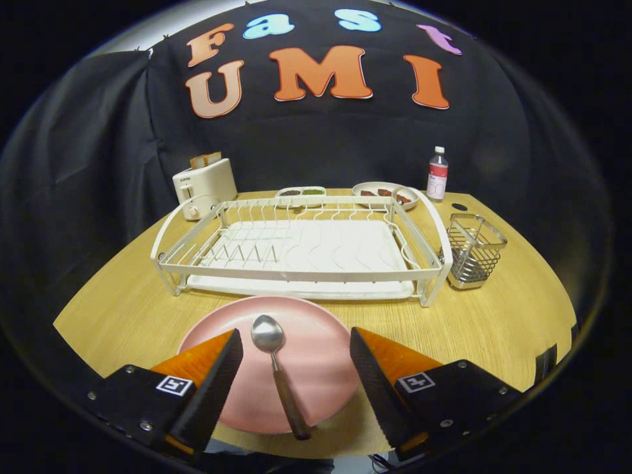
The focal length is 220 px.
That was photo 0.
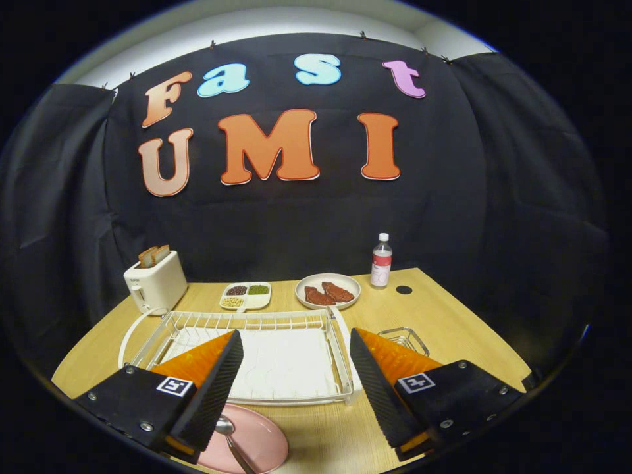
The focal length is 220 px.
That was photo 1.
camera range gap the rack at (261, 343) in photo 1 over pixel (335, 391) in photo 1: 14 cm.
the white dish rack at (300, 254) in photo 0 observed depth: 37 cm.
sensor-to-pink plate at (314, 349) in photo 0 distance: 20 cm.
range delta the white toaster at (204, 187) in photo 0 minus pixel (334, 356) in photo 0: 30 cm.
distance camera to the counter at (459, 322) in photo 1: 41 cm.
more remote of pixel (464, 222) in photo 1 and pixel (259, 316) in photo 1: Pixel (464, 222) in photo 1.
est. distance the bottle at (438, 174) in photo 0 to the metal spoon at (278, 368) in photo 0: 65 cm.
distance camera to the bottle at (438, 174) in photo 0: 54 cm.
